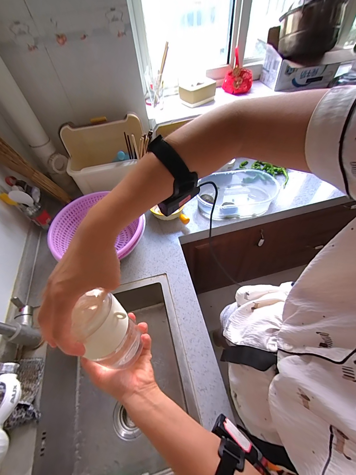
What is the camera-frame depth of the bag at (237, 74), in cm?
104.4
